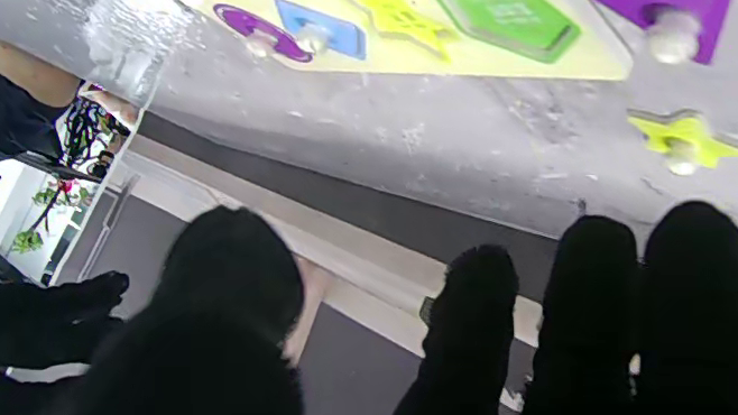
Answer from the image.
Q: Distance of point (321, 123) from camera < 30 cm?
(A) No
(B) Yes
A: (A)
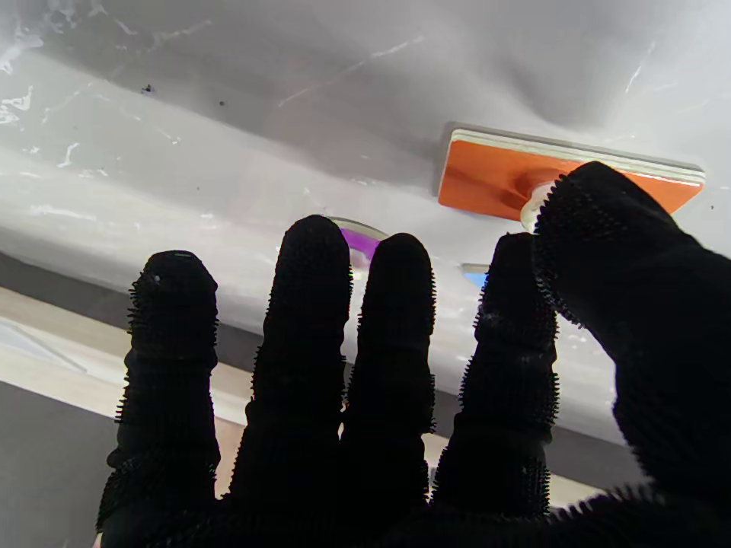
Q: Distance of point (445, 154) from camera < 30 cm?
(A) Yes
(B) No
A: (A)
